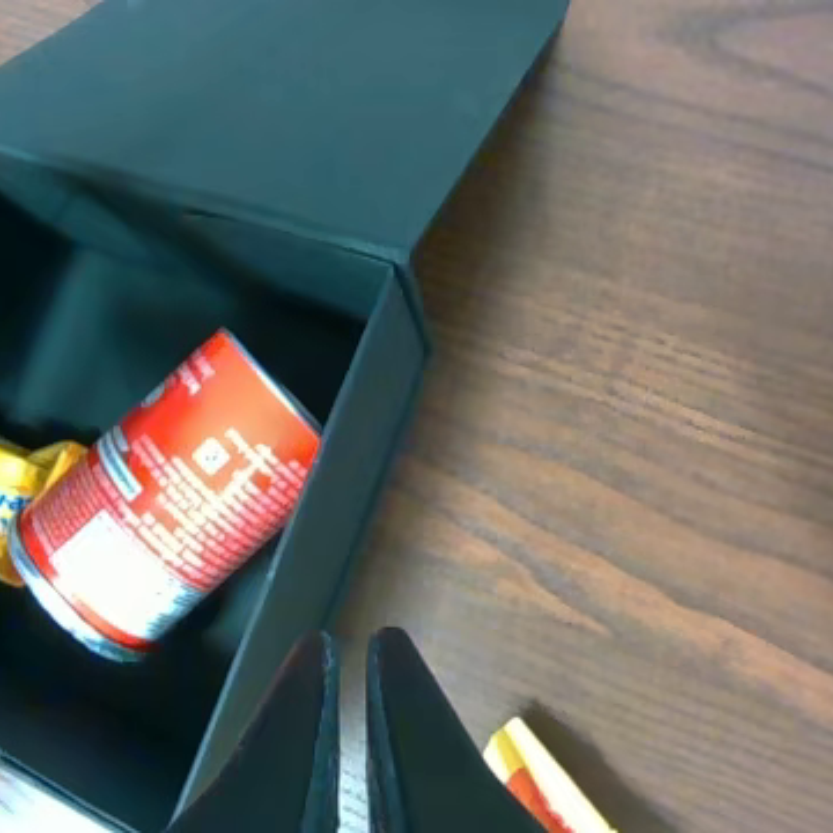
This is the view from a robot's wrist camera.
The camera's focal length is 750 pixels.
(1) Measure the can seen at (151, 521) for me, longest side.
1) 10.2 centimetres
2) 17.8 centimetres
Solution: 1
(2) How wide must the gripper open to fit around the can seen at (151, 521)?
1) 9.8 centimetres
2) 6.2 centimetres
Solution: 2
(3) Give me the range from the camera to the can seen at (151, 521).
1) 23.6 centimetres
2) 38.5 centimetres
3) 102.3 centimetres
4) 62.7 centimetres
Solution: 1
